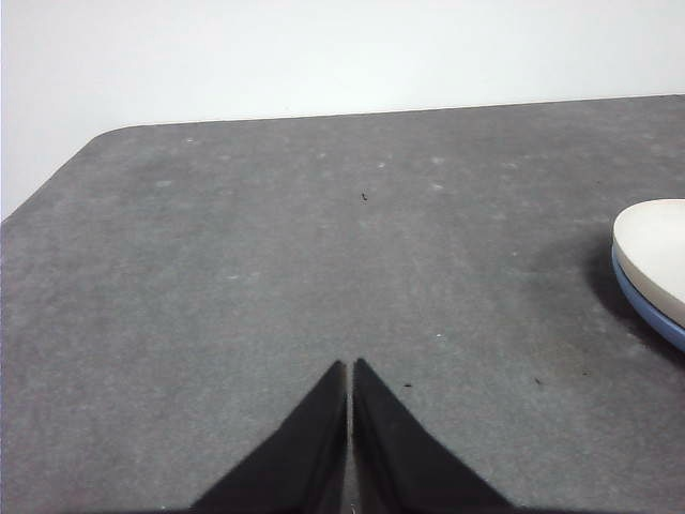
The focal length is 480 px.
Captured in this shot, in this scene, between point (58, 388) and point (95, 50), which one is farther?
point (95, 50)

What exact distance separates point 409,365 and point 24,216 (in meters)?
0.399

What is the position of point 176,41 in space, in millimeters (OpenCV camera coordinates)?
(-226, -280, 633)

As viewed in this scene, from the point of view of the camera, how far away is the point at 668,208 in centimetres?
36.8

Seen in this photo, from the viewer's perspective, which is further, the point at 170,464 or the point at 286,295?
the point at 286,295

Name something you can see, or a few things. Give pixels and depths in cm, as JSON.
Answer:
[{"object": "blue plate", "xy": [649, 313], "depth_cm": 28.5}, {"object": "white plate", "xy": [655, 251], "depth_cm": 35.2}]

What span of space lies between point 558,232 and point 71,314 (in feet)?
1.237

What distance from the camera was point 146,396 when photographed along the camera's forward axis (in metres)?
0.272

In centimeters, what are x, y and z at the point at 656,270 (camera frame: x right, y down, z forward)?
(20.9, 0.9, 33.4)

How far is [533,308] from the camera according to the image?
0.325 m

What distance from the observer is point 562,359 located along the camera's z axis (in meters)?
0.286

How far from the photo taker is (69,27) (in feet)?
2.008

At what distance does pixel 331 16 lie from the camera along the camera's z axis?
632mm

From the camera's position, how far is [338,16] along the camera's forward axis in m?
0.633

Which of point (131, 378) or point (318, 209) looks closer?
point (131, 378)

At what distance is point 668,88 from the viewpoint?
28.60 inches

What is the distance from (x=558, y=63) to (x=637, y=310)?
0.512 m

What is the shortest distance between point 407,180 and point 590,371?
28.3 cm
